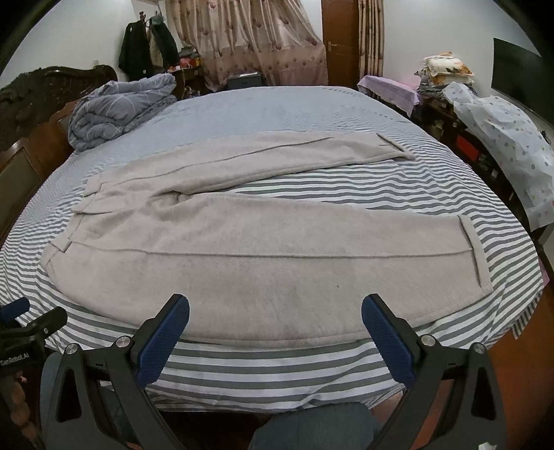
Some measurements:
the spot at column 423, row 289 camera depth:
8 inches
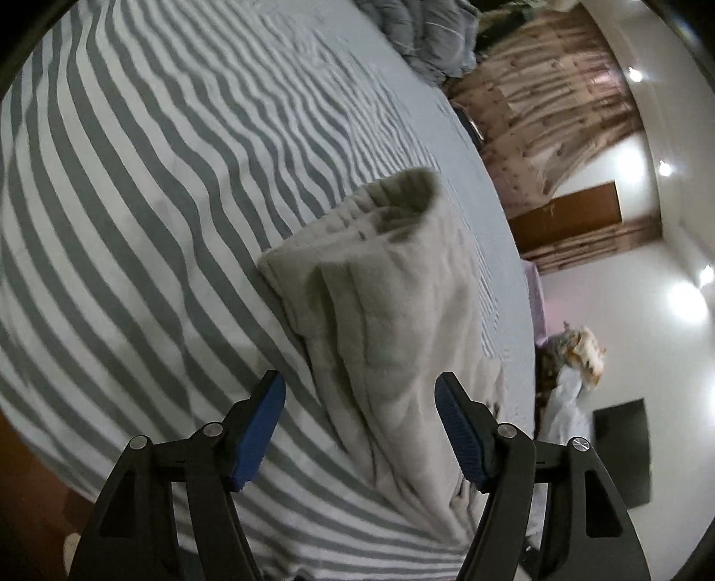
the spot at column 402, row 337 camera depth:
5 inches
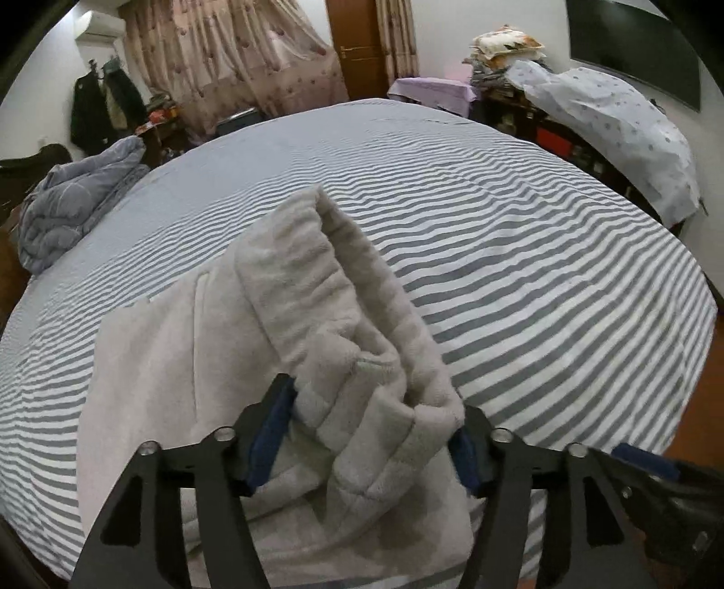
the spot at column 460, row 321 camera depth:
7 inches
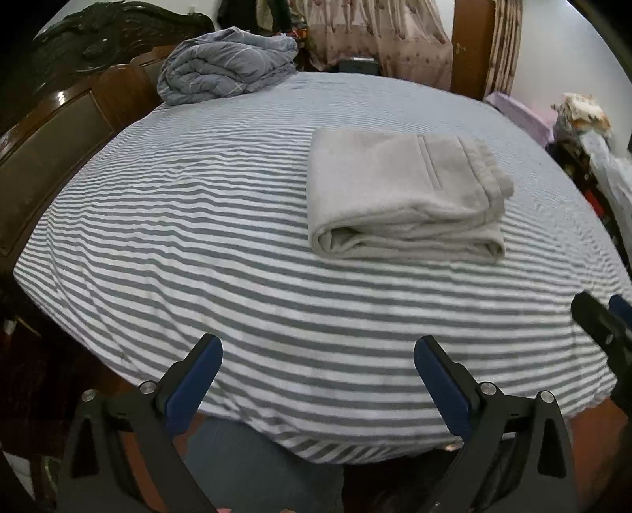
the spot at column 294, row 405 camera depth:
7 inches
